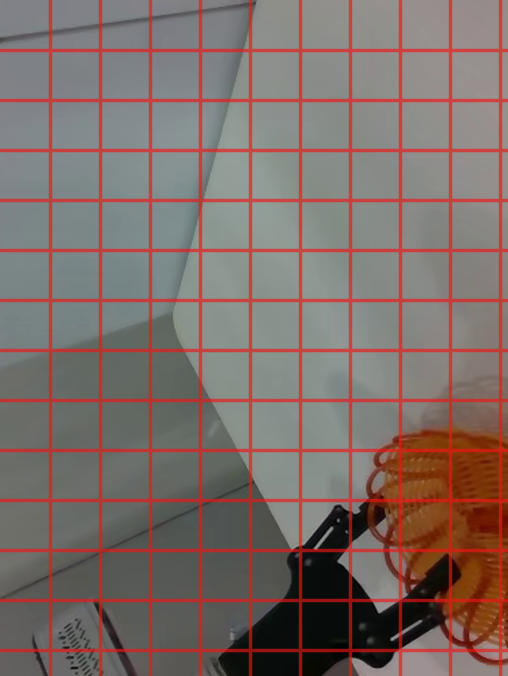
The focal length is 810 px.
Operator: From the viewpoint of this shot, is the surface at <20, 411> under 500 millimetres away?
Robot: no
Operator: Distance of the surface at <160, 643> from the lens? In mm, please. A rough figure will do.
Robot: ~1642 millimetres
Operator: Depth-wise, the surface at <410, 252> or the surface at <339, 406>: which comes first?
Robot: the surface at <410, 252>
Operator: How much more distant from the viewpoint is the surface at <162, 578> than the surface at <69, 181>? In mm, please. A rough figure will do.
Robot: ~1068 millimetres
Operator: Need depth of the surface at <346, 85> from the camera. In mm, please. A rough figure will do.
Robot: ~523 millimetres
